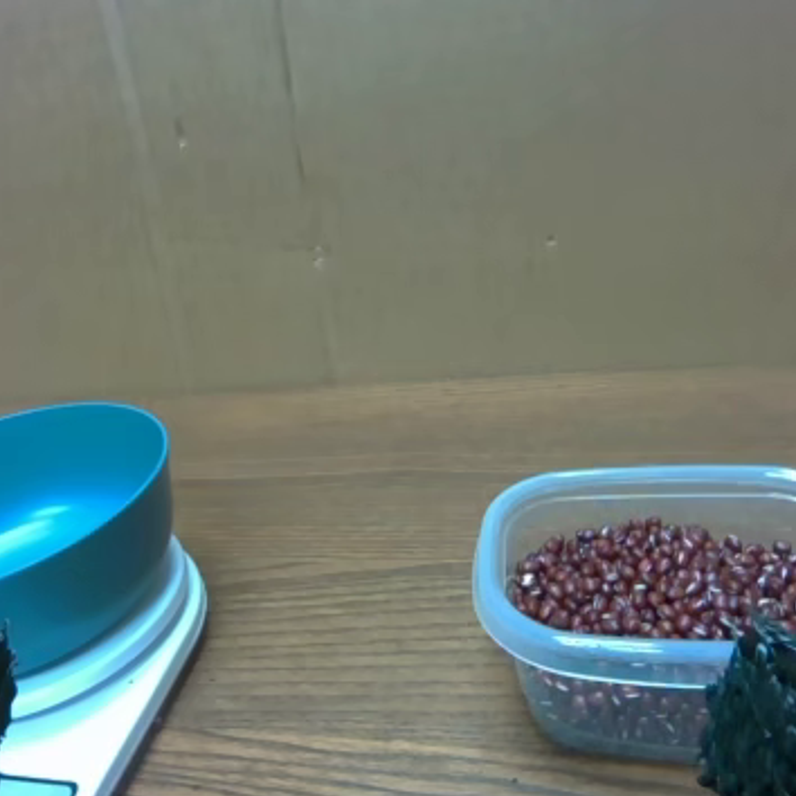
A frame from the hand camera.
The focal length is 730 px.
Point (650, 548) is 5.3 centimeters above the tabletop.
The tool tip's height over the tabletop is 18.8 centimeters.
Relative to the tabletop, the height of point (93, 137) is 23.2 centimeters.
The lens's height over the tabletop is 25.9 centimeters.
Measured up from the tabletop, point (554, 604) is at 4.8 centimeters.
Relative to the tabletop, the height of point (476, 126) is 20.5 centimeters.
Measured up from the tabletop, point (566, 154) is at 17.7 centimeters.
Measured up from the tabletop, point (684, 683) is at 6.4 centimeters.
